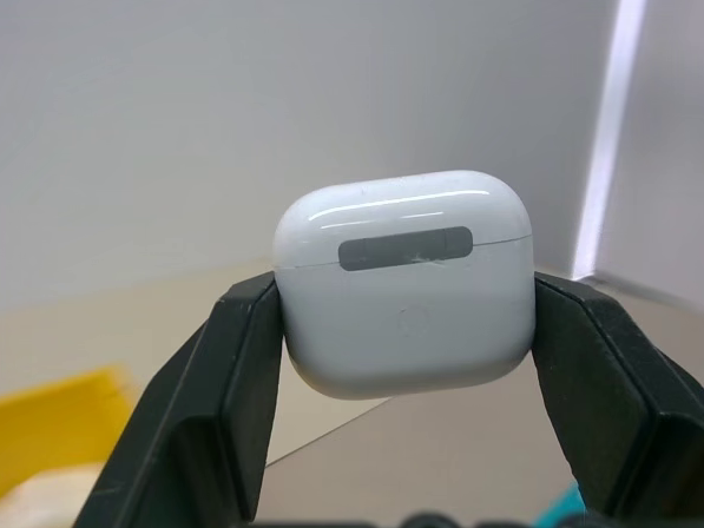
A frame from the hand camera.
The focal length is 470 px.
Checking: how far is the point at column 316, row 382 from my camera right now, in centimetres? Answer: 9.4
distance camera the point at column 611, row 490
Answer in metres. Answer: 0.065
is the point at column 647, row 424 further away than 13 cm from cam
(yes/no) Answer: No.
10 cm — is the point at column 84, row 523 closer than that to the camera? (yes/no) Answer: Yes.
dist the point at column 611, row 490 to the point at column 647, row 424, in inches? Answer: 0.5
